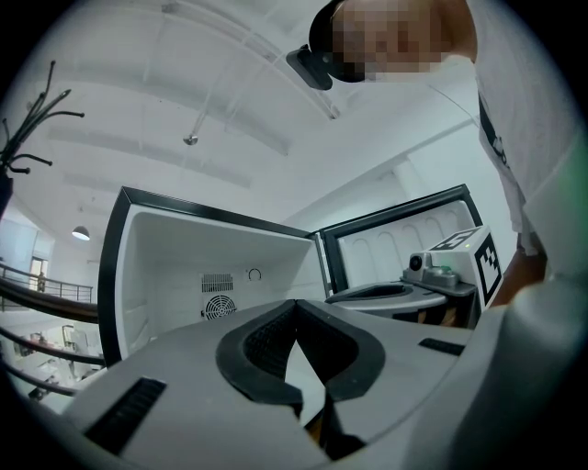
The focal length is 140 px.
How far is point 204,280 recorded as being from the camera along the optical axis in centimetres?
32.9

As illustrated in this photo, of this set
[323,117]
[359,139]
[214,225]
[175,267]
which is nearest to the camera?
[214,225]

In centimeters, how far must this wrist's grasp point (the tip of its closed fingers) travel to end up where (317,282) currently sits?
27.2

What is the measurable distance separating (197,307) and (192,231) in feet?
0.76

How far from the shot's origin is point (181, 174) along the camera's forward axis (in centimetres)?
228.4

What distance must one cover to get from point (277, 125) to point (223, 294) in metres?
2.60

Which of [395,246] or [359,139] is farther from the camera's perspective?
[359,139]

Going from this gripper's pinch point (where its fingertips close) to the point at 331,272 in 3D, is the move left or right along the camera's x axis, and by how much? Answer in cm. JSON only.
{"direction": "right", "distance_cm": 8.6}

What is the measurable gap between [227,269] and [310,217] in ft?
7.37

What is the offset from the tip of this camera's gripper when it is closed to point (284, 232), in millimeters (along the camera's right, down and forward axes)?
(-33, -55, 206)

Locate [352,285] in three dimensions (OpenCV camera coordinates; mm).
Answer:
(142, 131, 319)

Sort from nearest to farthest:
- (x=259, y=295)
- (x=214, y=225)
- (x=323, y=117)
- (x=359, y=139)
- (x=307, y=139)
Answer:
(x=214, y=225) → (x=259, y=295) → (x=359, y=139) → (x=323, y=117) → (x=307, y=139)

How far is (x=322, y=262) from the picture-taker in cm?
37.1

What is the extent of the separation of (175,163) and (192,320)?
3.17 meters

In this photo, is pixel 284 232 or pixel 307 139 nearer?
pixel 284 232

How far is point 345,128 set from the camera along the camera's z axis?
1.82 metres

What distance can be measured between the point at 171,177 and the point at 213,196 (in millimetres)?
1016

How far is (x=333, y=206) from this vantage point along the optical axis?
231.0 cm

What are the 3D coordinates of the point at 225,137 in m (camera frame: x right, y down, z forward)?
(-1.234, -1.713, 2.017)

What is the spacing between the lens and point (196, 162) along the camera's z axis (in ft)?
7.28

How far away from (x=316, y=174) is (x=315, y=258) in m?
2.08

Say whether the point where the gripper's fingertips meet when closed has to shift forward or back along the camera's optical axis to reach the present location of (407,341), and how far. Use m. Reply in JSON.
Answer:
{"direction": "back", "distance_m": 0.072}

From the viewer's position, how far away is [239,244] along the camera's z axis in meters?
0.28

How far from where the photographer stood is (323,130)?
207.3 centimetres

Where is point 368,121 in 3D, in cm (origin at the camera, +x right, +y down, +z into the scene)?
(110.1, -168.1, 159.6)

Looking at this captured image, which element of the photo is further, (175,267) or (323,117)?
(323,117)

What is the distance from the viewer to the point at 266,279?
0.47 metres
